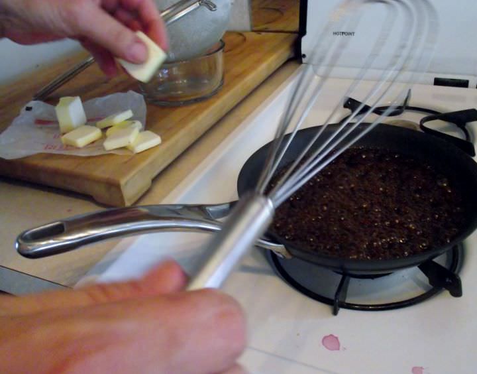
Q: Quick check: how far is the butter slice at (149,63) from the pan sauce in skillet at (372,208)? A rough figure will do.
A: 243 mm
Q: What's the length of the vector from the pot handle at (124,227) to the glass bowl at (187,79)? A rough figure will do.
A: 362 mm
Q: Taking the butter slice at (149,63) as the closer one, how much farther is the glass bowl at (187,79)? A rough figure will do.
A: 213 mm
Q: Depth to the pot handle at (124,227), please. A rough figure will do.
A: 518 mm
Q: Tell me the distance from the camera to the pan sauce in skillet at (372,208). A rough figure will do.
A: 644 mm
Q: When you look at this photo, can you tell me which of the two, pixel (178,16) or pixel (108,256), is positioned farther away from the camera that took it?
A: pixel (178,16)
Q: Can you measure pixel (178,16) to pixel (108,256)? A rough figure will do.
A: 285 mm
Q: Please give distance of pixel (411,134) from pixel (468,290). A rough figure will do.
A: 189 mm
